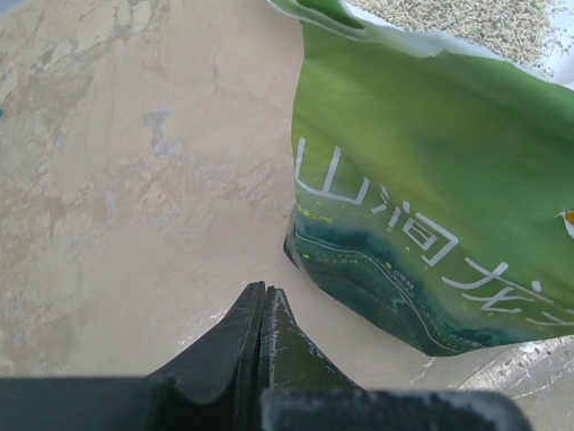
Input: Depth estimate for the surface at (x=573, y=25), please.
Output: 42.8 centimetres
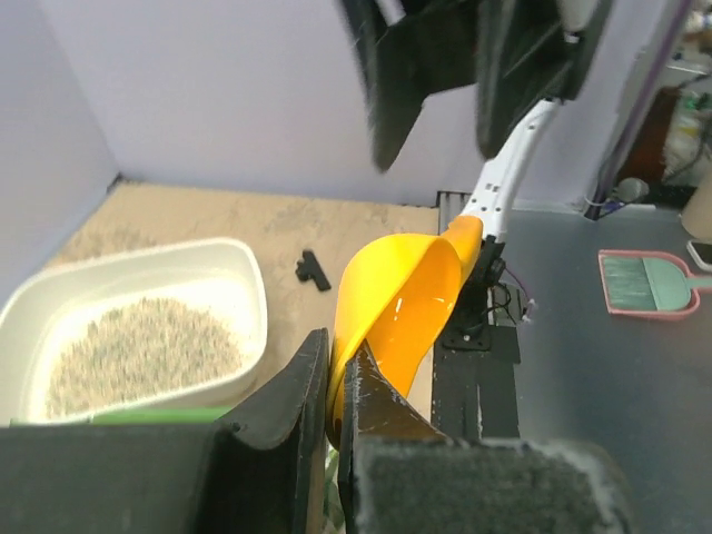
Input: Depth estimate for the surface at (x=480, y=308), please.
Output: 66.8 centimetres
